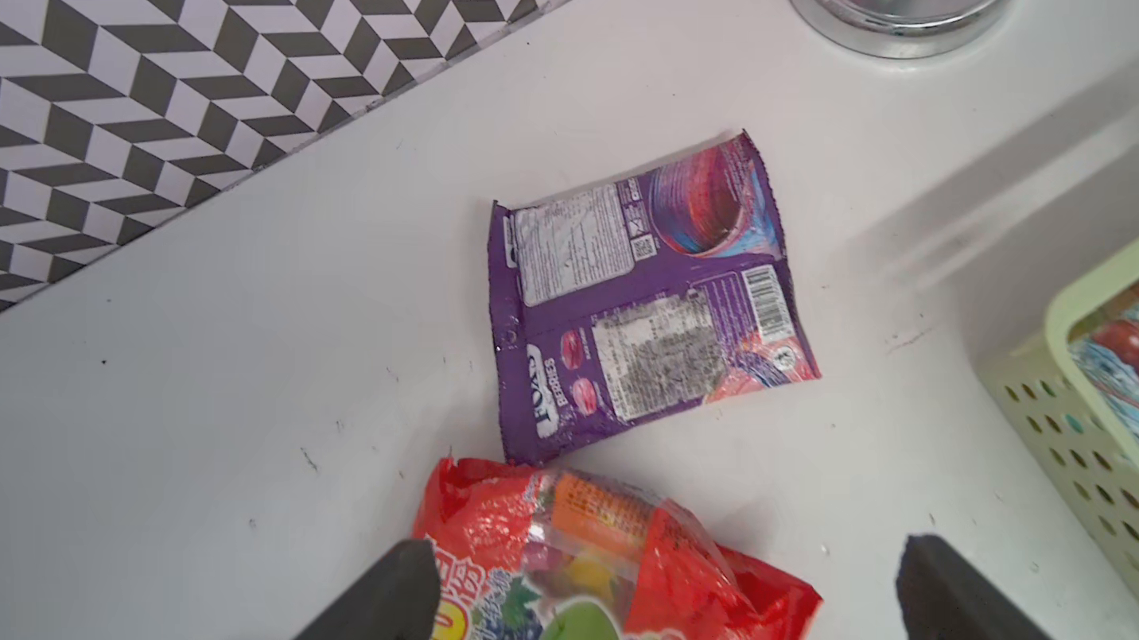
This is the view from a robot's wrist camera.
The purple candy bag at (640, 278) width (cm)?
16.2 cm.

At what distance from the camera does the purple candy bag at (640, 278) appear (cm)?
28.4 cm.

